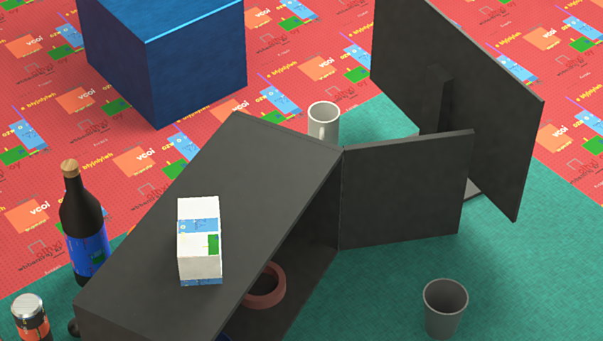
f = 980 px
The scene depth at the mug at (324, 121) is 6.8 ft.
In the real scene, the mug at (324, 121) and the monitor at (457, 94) are separated by 1.0 ft, point to point.
The monitor at (457, 94) appears at a camera distance of 6.2 ft.
Subtracting the depth of the cup at (444, 302) from that of point (394, 89) gives 1.0 ft.
The range from the camera to the box at (199, 241) is 4.9 ft.
From the lens, point (120, 0) is about 10.1 ft away.
In camera coordinates, point (271, 86) has a depth of 11.0 ft.
